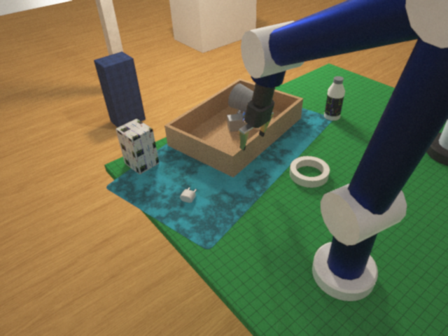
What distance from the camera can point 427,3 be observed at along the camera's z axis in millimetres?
364

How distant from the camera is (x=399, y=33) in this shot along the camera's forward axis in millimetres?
436

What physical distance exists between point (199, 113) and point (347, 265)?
69.8 cm

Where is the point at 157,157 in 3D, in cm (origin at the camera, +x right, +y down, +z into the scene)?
(-19.5, -3.0, 106.2)

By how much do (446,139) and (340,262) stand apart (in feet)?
1.88

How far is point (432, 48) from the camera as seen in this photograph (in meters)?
0.39

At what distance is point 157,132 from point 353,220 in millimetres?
1842

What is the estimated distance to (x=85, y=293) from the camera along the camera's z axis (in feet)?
4.71

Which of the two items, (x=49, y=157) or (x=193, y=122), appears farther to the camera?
(x=49, y=157)

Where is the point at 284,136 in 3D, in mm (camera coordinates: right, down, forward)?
(193, -99, 1160)

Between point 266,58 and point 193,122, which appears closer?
point 266,58

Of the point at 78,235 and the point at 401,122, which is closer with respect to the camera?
the point at 401,122

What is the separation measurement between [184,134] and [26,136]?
1.69 metres

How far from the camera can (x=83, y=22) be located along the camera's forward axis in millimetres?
4048

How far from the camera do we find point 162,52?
10.825 ft

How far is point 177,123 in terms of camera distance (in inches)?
44.40

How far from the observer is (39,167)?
6.773 feet

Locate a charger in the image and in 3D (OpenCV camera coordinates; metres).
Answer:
(187, 195), at (-0.093, 0.071, 0.936)
